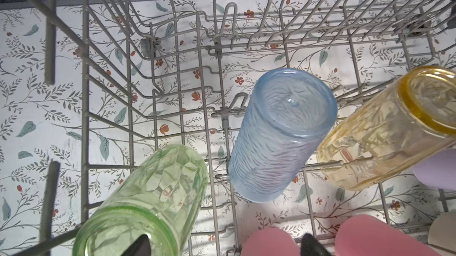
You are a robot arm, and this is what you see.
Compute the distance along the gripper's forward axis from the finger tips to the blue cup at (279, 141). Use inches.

2.4 inches more.

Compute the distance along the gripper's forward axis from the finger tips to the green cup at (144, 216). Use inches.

0.8 inches more.

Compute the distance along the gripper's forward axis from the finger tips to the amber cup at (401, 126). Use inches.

3.2 inches more.

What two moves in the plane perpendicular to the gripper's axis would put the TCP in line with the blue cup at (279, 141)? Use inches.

Shift 1.6 inches to the right and 0.9 inches up.

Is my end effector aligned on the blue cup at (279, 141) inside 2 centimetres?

nope

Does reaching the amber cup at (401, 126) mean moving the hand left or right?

Right!

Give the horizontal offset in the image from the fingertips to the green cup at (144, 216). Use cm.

Maybe 4.9 centimetres to the left.

